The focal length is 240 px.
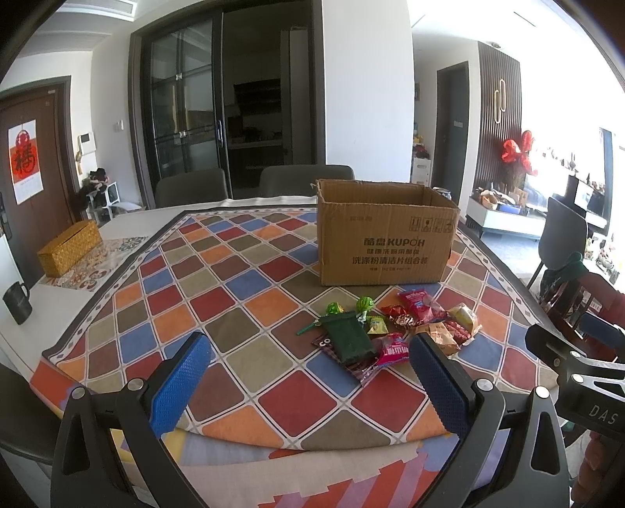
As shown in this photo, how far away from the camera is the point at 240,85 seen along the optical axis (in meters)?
2.702

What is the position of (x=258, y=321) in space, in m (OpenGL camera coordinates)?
(-0.075, -0.083, -0.346)

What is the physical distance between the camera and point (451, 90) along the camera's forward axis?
221.6cm

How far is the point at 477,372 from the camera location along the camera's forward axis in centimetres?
23.7

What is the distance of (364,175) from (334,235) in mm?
1345

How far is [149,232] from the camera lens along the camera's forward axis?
0.662 metres

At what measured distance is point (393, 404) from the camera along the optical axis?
22.4 cm

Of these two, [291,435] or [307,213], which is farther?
[307,213]

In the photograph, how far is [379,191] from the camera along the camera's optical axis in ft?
1.480

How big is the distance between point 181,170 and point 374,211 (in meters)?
1.890

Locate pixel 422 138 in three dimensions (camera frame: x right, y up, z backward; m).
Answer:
(1.882, 2.105, -3.270)

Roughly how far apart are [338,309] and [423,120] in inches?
161.97

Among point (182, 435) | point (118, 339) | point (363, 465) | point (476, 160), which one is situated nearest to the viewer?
point (363, 465)

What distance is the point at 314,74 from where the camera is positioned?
3.788ft

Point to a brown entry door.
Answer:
(35, 156)

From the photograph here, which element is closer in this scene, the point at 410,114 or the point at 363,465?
the point at 363,465

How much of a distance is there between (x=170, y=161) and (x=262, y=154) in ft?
5.966

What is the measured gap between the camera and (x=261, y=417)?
0.220m
